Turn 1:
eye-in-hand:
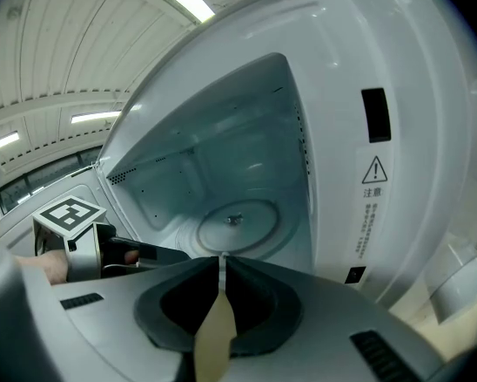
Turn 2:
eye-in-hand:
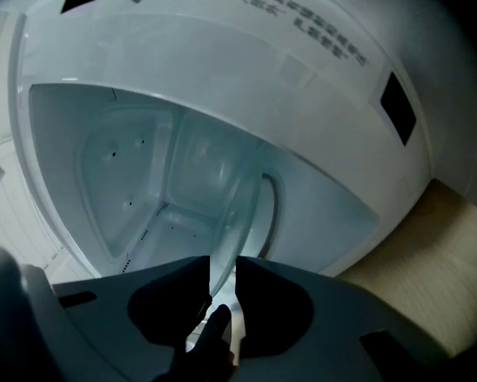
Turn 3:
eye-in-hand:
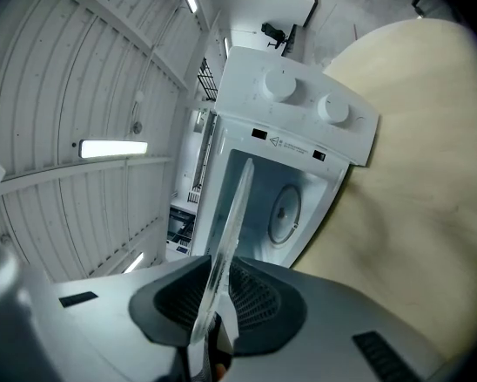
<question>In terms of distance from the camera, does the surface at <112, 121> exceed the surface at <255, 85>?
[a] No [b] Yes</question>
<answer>[b] Yes</answer>
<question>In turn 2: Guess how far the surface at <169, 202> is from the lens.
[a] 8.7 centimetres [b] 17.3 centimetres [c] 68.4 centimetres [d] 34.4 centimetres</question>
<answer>[d] 34.4 centimetres</answer>
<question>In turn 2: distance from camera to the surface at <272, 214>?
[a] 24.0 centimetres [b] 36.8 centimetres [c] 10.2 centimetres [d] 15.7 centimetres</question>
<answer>[d] 15.7 centimetres</answer>
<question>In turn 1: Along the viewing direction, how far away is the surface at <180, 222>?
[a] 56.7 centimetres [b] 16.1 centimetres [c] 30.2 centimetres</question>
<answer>[c] 30.2 centimetres</answer>
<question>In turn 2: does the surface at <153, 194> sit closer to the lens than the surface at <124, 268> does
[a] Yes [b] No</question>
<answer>[b] No</answer>
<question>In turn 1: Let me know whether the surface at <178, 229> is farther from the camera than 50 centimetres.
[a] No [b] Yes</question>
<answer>[a] No</answer>
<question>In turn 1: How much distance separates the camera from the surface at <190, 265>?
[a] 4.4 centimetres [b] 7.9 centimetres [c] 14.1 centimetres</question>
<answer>[b] 7.9 centimetres</answer>
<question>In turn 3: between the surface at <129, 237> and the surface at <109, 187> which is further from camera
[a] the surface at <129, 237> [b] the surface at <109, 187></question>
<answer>[a] the surface at <129, 237></answer>
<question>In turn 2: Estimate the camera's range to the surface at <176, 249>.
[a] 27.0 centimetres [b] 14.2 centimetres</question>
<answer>[a] 27.0 centimetres</answer>
